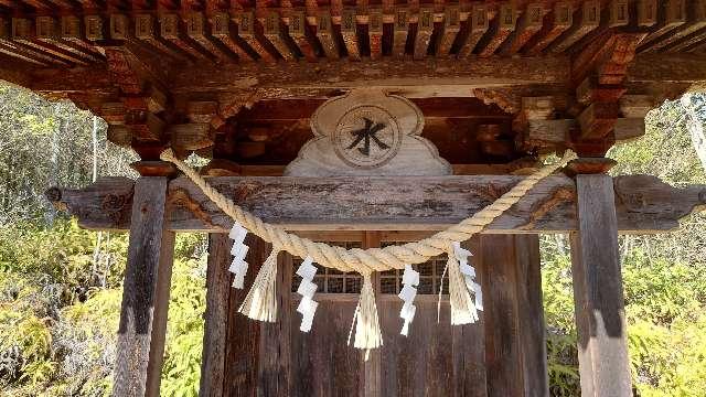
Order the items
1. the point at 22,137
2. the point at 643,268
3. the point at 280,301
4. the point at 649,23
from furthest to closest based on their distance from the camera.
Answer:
the point at 22,137 > the point at 643,268 > the point at 280,301 > the point at 649,23

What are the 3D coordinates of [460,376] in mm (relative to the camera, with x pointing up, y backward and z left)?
(-1436, -4020, -867)

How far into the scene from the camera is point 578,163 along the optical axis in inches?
112

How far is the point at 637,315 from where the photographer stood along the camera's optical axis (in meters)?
8.30

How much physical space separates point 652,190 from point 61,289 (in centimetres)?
1128

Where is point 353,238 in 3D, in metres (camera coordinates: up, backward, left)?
(-0.35, -4.32, 0.00)

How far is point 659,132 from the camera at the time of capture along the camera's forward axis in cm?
1367

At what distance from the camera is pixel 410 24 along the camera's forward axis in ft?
8.39

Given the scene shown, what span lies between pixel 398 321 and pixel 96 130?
1332cm

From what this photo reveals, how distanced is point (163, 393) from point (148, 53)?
5.87 meters

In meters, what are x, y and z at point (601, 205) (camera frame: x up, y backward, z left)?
(-0.04, -2.79, -1.39)

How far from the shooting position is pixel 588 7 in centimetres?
240

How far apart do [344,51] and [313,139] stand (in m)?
0.57

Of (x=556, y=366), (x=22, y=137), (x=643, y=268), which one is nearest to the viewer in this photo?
(x=556, y=366)

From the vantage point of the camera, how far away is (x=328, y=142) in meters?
3.13

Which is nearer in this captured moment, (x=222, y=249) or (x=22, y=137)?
(x=222, y=249)

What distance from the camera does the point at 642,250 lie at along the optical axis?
526 inches

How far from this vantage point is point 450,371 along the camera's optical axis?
13.4 ft

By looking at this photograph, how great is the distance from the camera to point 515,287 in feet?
13.7

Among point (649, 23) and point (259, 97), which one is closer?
point (649, 23)

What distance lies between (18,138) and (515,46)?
16.2 meters

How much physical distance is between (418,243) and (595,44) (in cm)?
140

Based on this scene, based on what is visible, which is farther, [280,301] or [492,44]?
[280,301]
